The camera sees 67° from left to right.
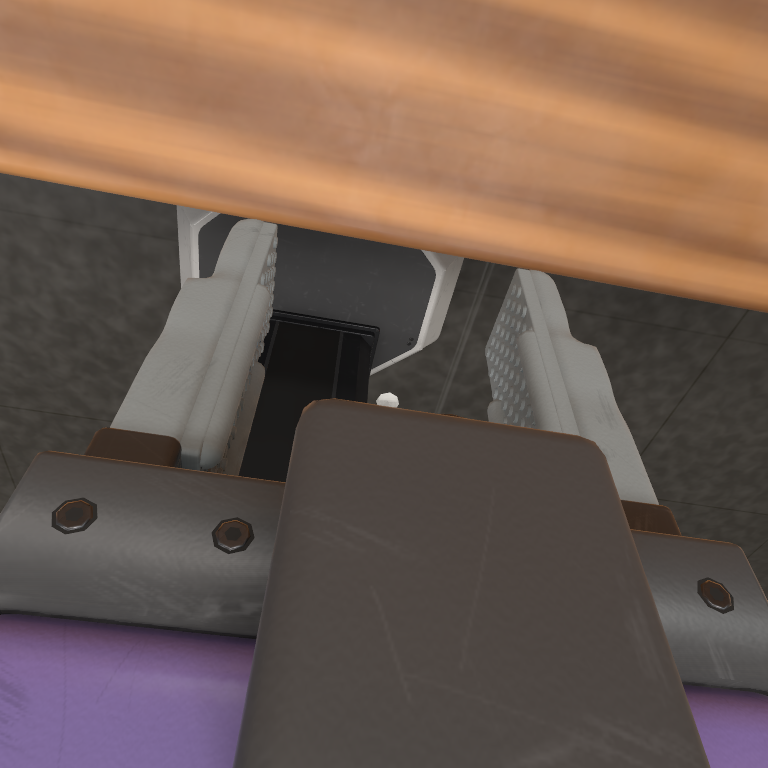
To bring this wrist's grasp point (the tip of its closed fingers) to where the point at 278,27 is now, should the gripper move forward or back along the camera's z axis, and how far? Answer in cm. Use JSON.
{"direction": "forward", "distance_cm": 12.3}

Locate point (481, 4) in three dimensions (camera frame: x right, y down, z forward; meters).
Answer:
(0.045, -0.176, 0.271)

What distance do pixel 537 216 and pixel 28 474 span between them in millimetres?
321

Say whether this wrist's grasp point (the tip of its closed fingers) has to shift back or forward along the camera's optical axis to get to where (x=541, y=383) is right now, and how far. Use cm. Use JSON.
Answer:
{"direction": "back", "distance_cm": 3.9}

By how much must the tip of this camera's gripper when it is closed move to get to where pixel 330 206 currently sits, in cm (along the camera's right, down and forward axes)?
(-3.3, -7.8, 18.3)

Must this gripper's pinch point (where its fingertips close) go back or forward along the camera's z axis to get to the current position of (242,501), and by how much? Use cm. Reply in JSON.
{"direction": "back", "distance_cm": 8.5}

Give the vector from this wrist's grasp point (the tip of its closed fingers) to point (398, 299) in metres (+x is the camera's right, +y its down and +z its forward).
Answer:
(0.024, -0.122, 0.858)

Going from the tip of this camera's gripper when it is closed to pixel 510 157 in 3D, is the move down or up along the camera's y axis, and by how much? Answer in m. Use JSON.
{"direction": "up", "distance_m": 0.099}

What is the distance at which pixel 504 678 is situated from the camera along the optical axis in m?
0.040

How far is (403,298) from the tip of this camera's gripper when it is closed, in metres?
0.865

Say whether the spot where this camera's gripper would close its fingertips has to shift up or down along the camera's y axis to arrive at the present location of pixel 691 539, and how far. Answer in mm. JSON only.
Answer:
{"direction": "down", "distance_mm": 46}

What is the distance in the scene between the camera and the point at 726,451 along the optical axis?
1.624 meters

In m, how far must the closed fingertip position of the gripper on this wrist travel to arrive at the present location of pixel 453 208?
0.201

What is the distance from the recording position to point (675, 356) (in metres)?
1.402

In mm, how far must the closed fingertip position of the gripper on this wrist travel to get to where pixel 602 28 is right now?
213

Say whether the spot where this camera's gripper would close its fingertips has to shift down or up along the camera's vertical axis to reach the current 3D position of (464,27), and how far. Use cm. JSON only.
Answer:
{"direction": "up", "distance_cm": 14.4}

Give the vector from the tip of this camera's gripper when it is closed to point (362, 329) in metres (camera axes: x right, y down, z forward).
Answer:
(-0.040, -0.073, 0.894)

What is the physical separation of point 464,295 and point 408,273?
350 millimetres

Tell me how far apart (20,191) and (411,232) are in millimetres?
1138

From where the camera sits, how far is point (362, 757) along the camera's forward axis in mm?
35
